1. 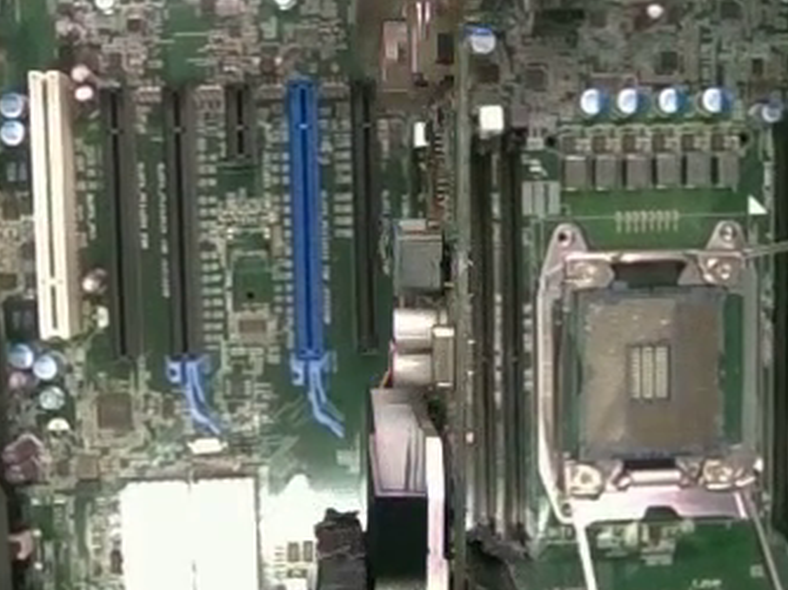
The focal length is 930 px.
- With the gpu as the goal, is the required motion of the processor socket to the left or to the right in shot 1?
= left
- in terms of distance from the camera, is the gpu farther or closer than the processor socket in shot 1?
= closer
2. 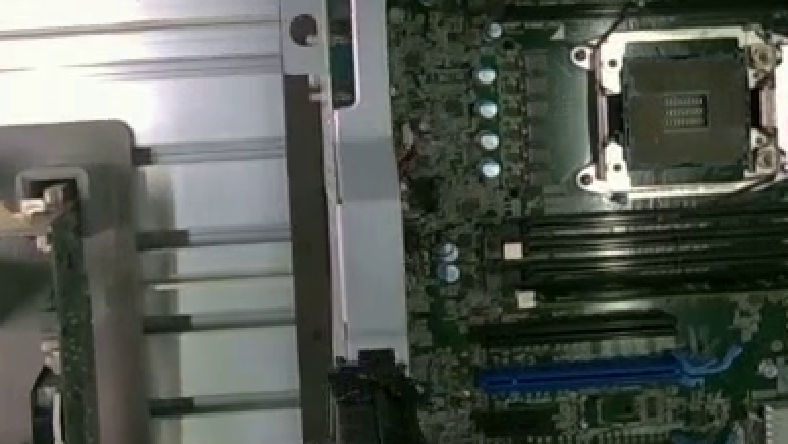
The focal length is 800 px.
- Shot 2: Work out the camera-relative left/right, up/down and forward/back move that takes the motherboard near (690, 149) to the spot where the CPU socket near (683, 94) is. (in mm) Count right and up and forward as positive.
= -4, 25, -1
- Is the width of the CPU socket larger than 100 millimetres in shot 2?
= No.
